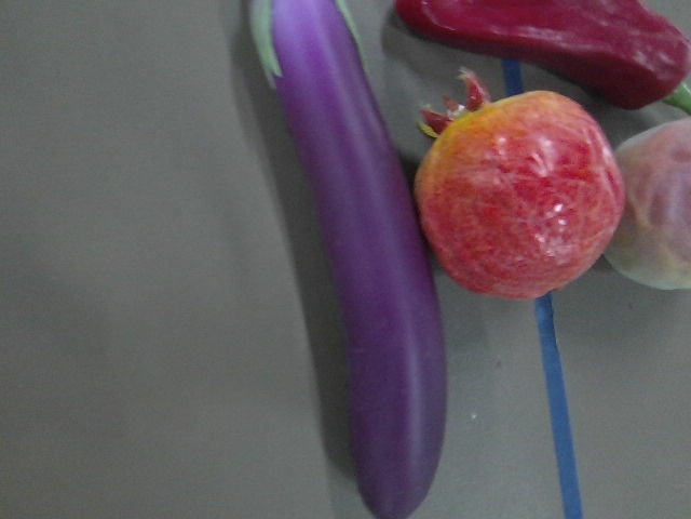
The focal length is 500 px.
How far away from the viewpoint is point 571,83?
0.825ft

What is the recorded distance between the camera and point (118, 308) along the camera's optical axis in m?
0.204

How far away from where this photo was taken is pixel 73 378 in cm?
20.0

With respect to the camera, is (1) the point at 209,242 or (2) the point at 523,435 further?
(2) the point at 523,435

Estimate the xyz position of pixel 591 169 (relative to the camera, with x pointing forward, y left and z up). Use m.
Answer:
(0.175, -0.086, 0.032)

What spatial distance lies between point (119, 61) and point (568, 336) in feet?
0.788

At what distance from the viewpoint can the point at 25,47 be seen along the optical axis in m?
0.197

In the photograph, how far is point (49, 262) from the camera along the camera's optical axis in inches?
7.81

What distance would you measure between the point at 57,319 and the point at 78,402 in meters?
0.034

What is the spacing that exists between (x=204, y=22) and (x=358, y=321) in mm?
142

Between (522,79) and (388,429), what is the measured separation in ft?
0.580

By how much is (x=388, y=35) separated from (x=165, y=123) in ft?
0.352

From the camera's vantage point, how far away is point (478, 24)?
224 mm

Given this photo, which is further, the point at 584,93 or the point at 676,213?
the point at 584,93

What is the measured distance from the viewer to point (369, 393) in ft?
0.645

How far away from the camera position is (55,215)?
7.83 inches

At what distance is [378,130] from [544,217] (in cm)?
7.3

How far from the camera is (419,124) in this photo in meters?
0.232

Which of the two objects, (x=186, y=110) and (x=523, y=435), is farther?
(x=523, y=435)

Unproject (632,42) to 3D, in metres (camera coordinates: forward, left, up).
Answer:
(0.225, -0.129, 0.099)

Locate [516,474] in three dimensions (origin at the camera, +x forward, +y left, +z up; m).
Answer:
(0.241, -0.082, -0.102)
